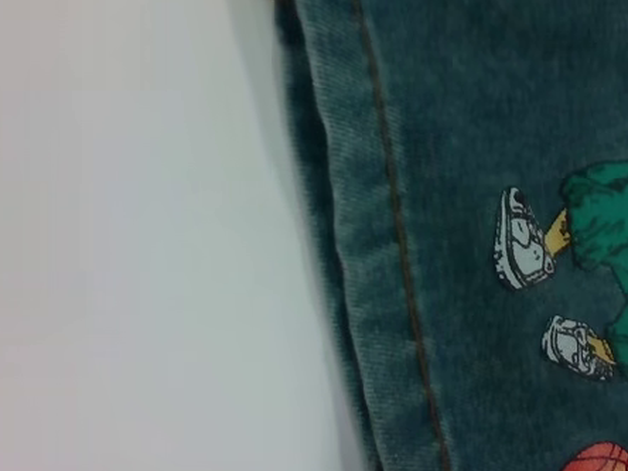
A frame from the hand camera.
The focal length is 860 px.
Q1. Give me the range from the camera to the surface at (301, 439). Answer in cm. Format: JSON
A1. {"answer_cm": 18.3}

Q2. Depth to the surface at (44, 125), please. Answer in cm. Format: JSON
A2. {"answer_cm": 16.8}

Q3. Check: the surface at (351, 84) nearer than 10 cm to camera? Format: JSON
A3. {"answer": false}

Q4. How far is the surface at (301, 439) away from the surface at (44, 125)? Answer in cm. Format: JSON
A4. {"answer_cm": 8.2}

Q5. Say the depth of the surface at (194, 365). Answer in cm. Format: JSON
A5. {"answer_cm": 17.5}

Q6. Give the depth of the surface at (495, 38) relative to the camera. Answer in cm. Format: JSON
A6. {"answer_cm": 20.0}

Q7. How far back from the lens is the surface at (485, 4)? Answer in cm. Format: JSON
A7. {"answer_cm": 19.9}

